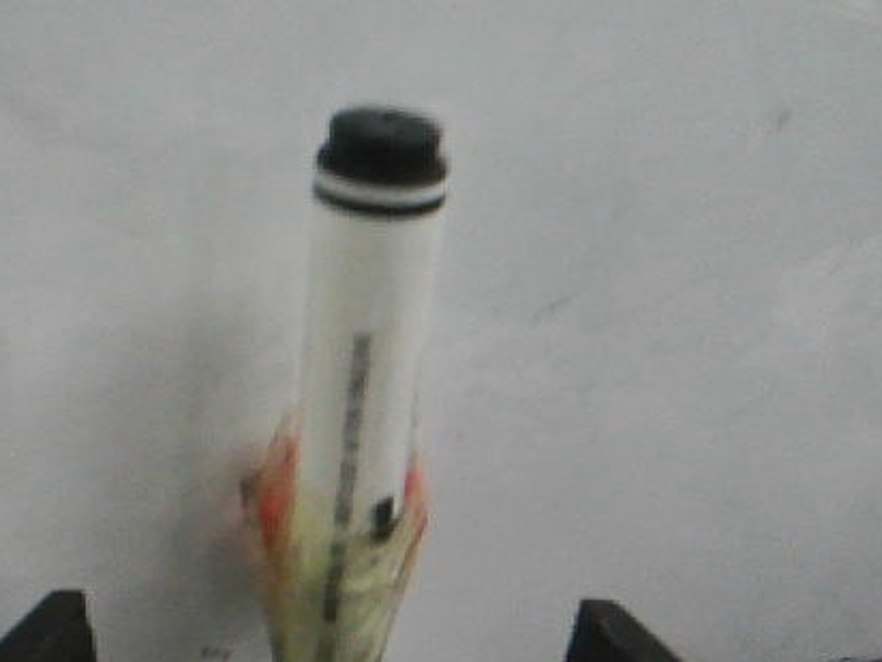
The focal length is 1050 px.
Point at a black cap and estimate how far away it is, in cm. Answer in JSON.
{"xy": [375, 144], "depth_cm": 11.8}
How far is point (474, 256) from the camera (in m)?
0.153
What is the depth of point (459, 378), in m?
0.164
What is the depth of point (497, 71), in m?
0.139
